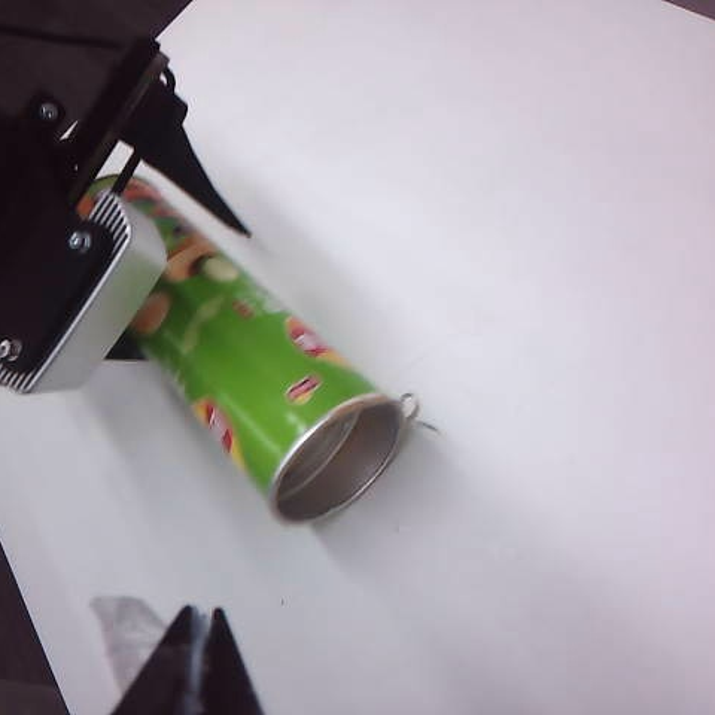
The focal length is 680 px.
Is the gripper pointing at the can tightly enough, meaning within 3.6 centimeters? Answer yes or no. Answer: No
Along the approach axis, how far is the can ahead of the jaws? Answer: Approximately 15.2 centimeters
